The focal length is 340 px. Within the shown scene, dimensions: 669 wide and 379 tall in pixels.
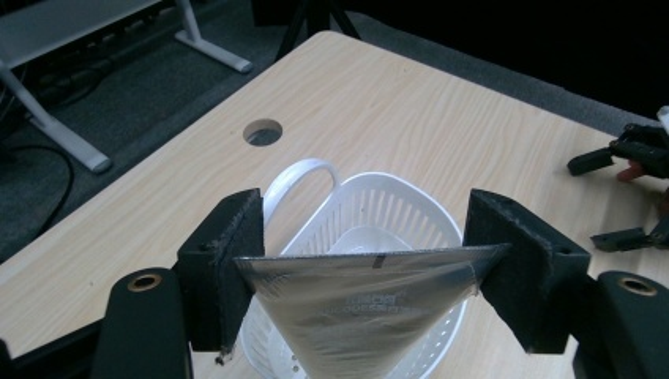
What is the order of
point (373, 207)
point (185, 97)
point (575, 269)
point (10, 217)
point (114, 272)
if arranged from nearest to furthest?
point (575, 269), point (373, 207), point (114, 272), point (10, 217), point (185, 97)

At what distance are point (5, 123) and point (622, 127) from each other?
239.8 centimetres

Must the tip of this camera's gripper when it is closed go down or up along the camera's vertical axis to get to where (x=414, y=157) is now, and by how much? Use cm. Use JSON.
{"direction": "up", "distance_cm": 4.7}

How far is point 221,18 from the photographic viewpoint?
1.886 m

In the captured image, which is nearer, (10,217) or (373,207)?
(373,207)

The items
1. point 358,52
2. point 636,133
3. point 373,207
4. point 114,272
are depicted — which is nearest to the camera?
point 373,207

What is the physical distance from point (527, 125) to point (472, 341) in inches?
11.67

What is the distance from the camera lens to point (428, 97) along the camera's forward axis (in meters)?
0.476

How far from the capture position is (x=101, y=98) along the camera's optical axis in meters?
1.493

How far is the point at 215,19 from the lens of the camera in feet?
6.163

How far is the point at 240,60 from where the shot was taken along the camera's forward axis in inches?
62.76

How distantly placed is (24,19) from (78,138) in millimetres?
424

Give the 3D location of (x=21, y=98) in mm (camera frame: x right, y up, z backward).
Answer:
(-1147, 333, -1244)

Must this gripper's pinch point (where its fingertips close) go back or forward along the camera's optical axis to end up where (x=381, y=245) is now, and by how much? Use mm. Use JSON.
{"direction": "forward", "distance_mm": 216}

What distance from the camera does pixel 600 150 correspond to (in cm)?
36.7

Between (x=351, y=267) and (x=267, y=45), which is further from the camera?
(x=267, y=45)

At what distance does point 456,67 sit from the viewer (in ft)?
5.014

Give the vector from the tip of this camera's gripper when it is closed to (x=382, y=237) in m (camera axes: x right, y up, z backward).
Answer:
(0.035, -0.037, -0.206)

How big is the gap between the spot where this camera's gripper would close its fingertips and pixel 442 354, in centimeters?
12.1

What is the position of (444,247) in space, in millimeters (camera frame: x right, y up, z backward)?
(81, -42, -253)

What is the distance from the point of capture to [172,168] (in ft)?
1.308

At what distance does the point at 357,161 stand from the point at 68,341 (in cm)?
35.7

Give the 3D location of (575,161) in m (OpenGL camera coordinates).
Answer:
(0.269, 0.031, -0.381)

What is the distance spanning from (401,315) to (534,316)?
0.028 meters

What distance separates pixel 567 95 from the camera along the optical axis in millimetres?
1416

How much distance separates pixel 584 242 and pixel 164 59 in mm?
1843

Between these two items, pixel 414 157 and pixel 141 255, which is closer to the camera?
pixel 141 255
